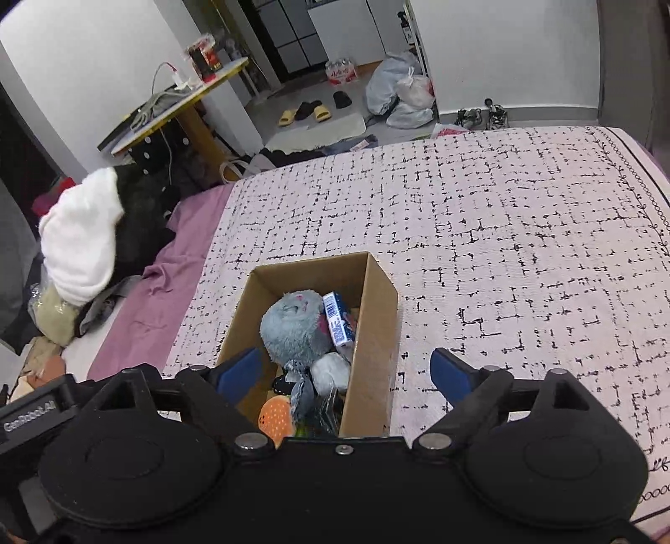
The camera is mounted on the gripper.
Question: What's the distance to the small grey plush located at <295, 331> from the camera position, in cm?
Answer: Looks like 30 cm.

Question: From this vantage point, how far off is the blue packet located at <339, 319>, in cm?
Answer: I'd say 30 cm.

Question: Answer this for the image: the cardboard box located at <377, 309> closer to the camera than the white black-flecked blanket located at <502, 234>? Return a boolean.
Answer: True

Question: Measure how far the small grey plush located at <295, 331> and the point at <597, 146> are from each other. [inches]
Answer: approx 24 in

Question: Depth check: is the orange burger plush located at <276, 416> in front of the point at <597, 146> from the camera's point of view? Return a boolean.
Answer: True

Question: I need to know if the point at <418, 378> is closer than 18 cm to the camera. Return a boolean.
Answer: False

